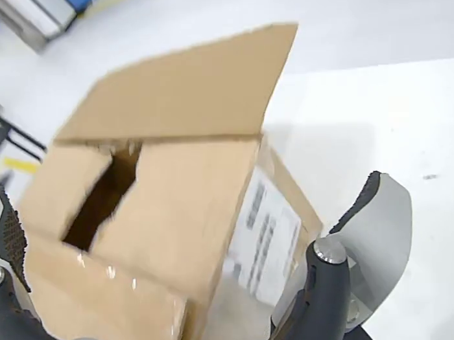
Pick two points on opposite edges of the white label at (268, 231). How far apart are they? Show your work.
Actual size ≈ 7.4 cm
Opposite edges: (250, 293), (281, 192)
Size in pixels = √((281 − 250)² + (293 − 192)²) = 106 px
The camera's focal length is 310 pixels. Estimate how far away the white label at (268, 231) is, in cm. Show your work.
Depth = focal length × actual size / size in pixels = 310 × 7.4 / 106 = 21.6 cm
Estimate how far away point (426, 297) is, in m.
0.237
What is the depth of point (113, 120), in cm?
34.3
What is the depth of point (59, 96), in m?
3.098
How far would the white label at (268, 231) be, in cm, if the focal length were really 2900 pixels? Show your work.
Depth = focal length × actual size / size in pixels = 2900 × 7.4 / 106 = 202.5 cm
